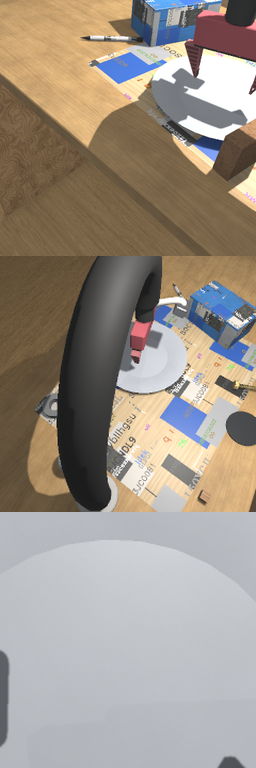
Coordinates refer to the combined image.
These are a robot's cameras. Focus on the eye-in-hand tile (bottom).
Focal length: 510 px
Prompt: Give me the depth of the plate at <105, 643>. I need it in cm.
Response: about 18.5 centimetres

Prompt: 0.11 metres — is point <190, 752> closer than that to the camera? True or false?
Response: false

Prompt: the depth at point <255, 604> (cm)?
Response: about 18.8 centimetres

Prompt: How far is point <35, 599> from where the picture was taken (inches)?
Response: about 7.1 inches

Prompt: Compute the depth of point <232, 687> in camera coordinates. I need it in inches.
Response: about 7.6 inches

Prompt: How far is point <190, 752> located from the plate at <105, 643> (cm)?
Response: about 5.5 centimetres

